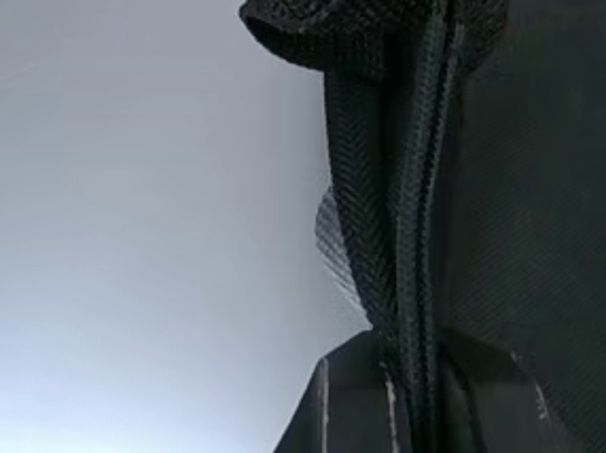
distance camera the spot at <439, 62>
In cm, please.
about 9.2 centimetres
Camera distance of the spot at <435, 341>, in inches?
about 3.1 inches
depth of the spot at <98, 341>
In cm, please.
about 14.1 centimetres
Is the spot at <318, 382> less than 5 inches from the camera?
yes
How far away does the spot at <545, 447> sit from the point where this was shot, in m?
about 0.067 metres
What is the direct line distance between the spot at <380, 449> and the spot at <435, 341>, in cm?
about 1.5 centimetres
